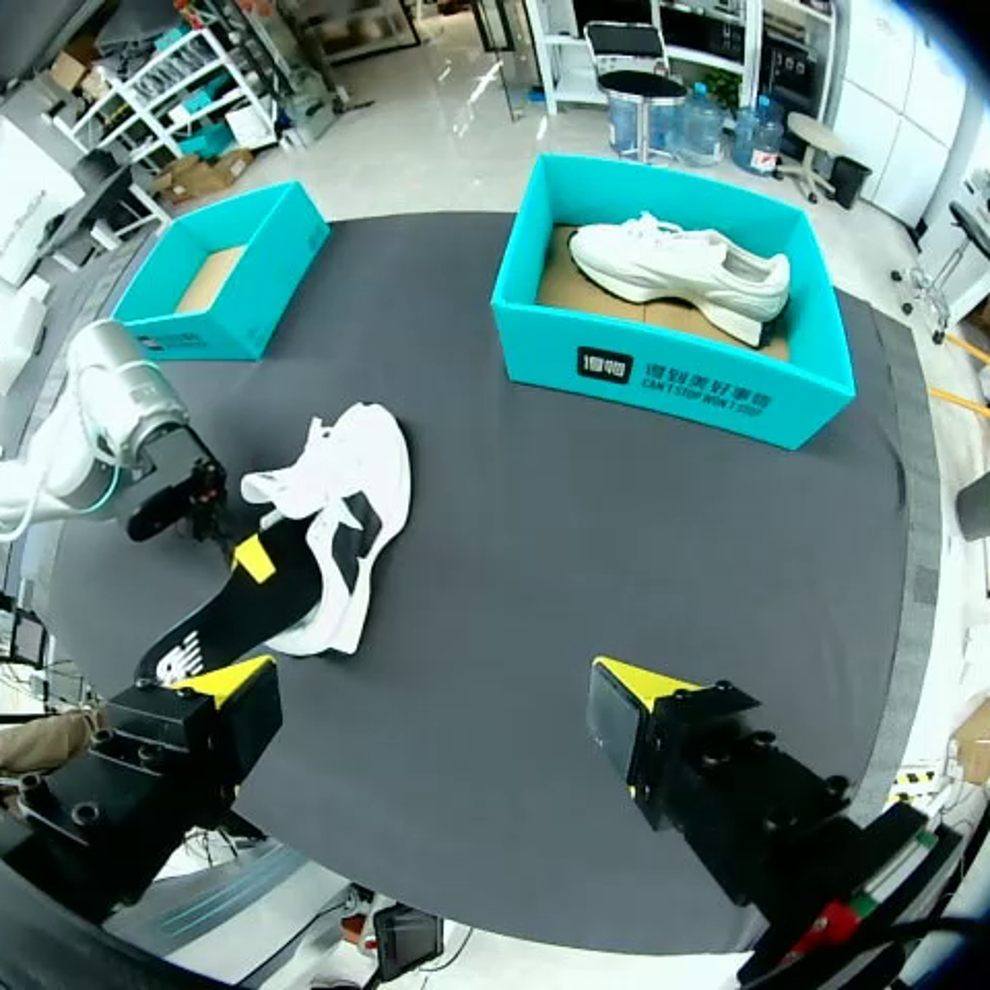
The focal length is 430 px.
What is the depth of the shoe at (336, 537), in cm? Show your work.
Physical span: about 25.4 cm
Endpoints: (315, 418), (356, 648)
Apparent span = sqrt((356 - 315)^2 + (648 - 418)^2) = 234 px
Depth = focal length * physical span / apparent span = 430 * 25.4 / 234 = 46.7 cm
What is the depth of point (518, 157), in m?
1.69
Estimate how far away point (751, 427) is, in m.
0.38
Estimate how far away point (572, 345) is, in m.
0.39
